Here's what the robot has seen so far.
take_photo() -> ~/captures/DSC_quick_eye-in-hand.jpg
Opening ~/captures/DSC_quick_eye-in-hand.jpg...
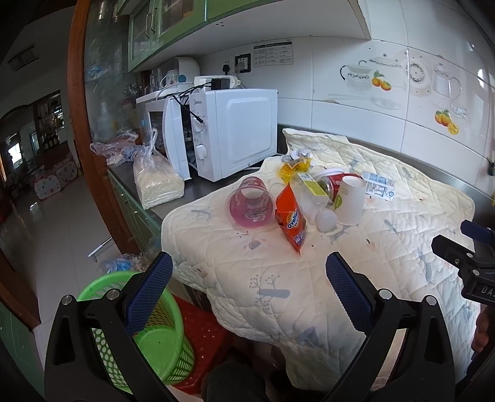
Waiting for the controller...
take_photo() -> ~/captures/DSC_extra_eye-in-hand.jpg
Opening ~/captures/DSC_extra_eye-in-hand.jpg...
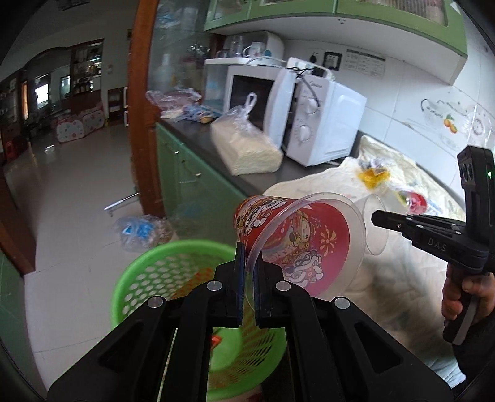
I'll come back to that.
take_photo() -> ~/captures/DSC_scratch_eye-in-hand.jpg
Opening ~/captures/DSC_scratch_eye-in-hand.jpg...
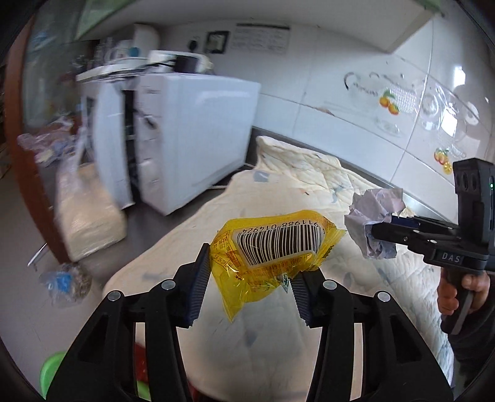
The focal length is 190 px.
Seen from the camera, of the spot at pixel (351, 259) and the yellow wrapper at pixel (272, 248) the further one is the spot at pixel (351, 259).
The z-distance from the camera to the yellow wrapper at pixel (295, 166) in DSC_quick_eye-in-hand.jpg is 46.8 cm.
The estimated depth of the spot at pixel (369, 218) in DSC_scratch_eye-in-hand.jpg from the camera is 16.8 cm.
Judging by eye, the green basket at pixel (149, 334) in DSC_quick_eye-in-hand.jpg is 36.4 cm from the camera.
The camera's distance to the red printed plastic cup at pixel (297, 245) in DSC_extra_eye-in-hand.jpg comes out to 16.6 cm.
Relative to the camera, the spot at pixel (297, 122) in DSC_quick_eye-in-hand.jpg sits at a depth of 64.9 cm.
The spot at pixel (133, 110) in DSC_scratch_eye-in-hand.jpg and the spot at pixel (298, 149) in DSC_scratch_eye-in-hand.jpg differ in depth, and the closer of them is the spot at pixel (133, 110) in DSC_scratch_eye-in-hand.jpg.
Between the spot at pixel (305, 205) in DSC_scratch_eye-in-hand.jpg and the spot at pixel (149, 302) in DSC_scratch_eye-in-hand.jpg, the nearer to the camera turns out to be the spot at pixel (149, 302) in DSC_scratch_eye-in-hand.jpg.
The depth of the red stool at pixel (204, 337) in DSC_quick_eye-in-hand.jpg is 42.5 cm.
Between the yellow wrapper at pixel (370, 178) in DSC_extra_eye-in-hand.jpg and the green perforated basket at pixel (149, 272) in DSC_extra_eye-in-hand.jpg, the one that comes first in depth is the green perforated basket.
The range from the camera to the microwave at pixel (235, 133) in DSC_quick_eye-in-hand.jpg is 49.2 cm.
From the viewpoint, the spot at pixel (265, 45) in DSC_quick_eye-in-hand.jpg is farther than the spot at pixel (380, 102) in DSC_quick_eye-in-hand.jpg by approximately 13.3 cm.
